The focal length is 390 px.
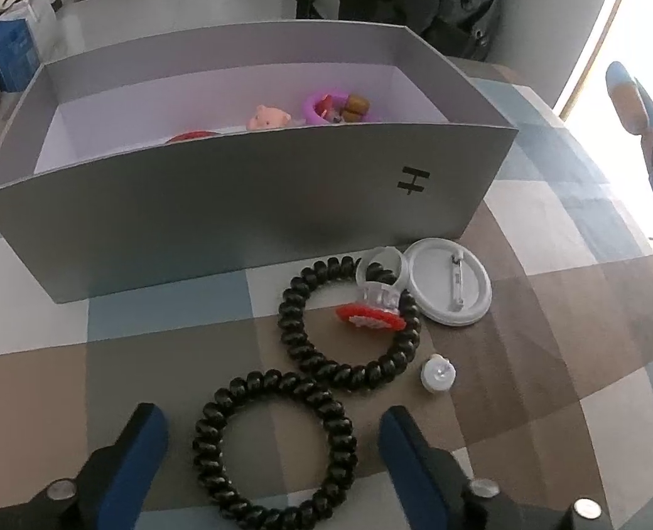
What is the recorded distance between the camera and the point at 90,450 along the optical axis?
9.8 cm

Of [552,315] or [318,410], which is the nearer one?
[318,410]

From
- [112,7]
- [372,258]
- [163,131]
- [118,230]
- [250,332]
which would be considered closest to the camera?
[118,230]

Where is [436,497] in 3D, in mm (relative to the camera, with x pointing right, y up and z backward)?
(26, -49, -71)

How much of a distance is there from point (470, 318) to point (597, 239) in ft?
0.423

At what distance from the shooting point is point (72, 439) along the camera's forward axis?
9.8 cm

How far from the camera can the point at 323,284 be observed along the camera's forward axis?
146 mm

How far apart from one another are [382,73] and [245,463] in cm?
19.9

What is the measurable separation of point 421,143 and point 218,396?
103 millimetres

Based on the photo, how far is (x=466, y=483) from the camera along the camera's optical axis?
0.245 ft

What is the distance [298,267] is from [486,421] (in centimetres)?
9.4

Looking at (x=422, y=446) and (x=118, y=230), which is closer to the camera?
(x=422, y=446)

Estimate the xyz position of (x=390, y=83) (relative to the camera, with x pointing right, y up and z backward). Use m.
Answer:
(0.038, 0.103, -0.200)

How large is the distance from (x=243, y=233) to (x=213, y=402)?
5.8cm

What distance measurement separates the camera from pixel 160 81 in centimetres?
16.1

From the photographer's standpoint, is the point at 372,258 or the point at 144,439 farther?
the point at 372,258

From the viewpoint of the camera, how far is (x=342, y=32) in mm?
171

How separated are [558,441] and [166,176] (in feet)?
0.554

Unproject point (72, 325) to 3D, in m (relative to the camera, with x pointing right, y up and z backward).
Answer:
(-0.095, -0.021, -0.122)

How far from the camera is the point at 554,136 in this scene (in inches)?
10.16

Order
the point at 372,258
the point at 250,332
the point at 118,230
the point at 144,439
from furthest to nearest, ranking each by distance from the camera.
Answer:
the point at 372,258 → the point at 250,332 → the point at 118,230 → the point at 144,439

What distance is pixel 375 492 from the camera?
0.107m

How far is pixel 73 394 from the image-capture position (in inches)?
4.24
